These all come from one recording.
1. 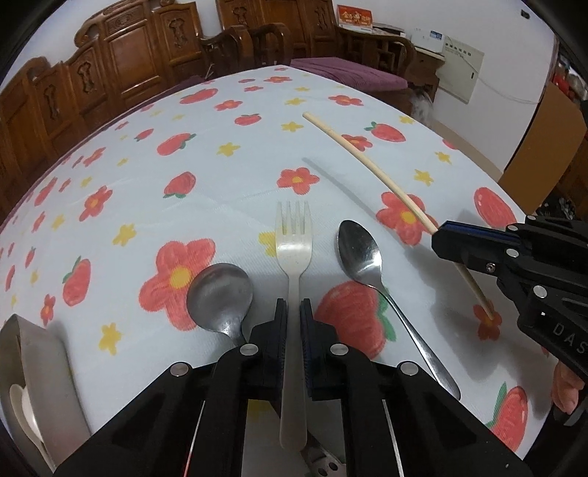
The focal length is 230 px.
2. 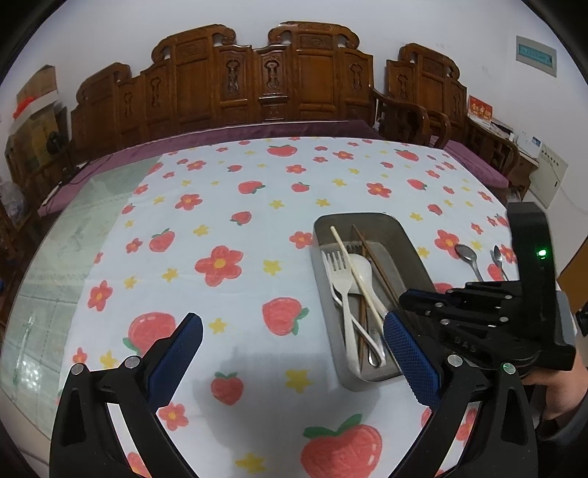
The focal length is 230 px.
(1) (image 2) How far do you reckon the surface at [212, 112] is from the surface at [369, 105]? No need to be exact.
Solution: 911 millimetres.
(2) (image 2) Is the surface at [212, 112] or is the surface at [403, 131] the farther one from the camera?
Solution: The surface at [212, 112].
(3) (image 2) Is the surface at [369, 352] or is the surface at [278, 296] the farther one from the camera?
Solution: The surface at [278, 296].
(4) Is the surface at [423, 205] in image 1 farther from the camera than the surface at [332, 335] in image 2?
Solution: No.
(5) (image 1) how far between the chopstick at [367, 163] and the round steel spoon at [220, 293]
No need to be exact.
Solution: 123 millimetres.
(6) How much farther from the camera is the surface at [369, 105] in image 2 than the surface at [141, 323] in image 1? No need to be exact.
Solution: 967 millimetres.
